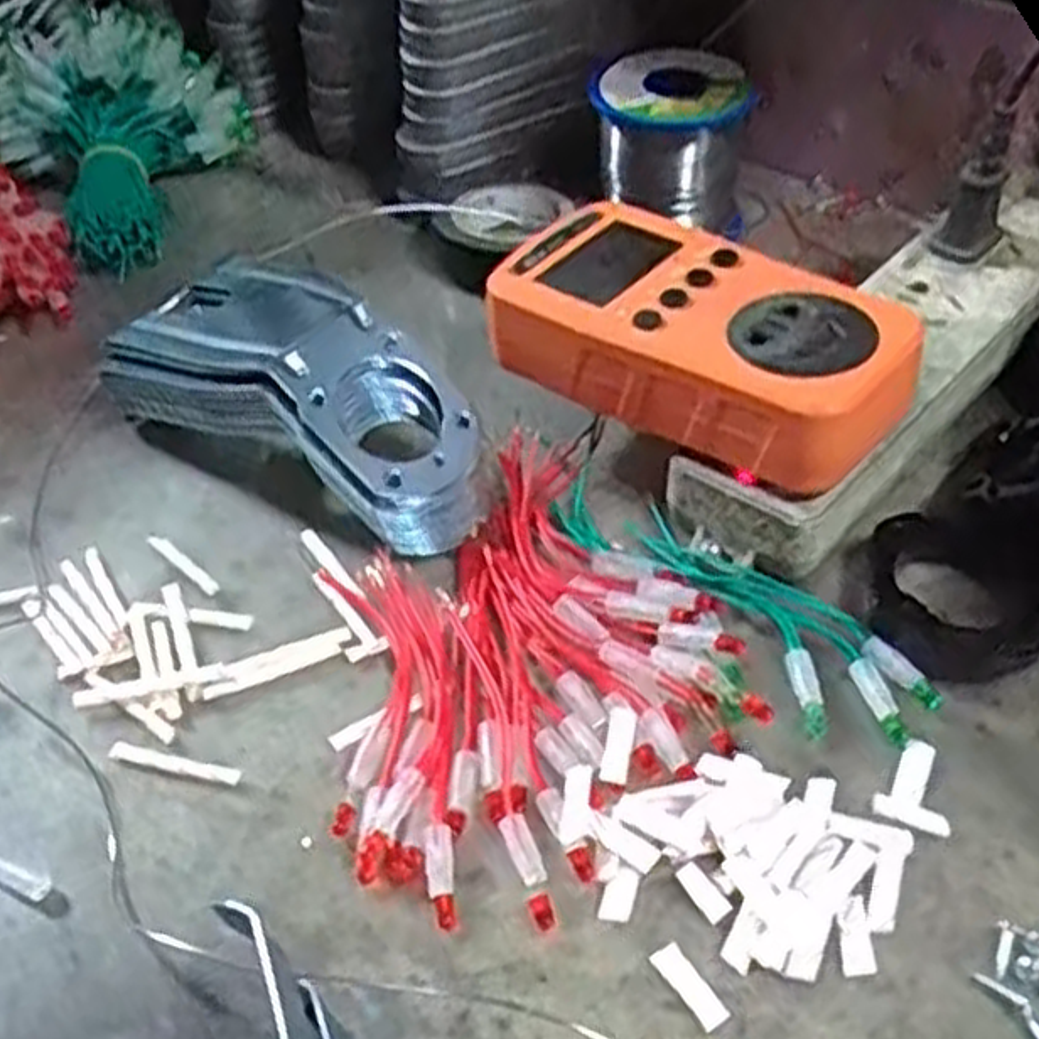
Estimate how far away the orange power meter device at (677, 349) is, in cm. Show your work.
Opposite edges: (495, 266), (901, 418)
True size ≈ 13.3 cm
Size in pixels = √((901 − 495)² + (418 − 266)²) = 434 px
Focal length ≈ 1190 px
Distance from the camera = focal length × true size ÷ size in pixels = 1190 × 13.3 ÷ 434 = 36.5 cm
